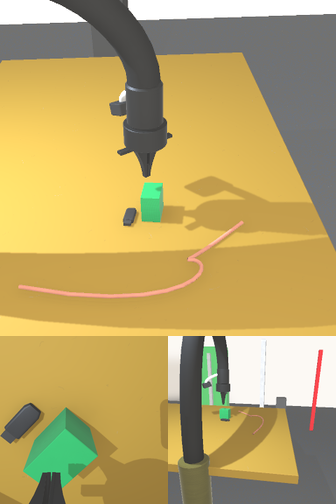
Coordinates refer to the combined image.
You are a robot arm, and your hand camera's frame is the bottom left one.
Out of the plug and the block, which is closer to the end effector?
the block

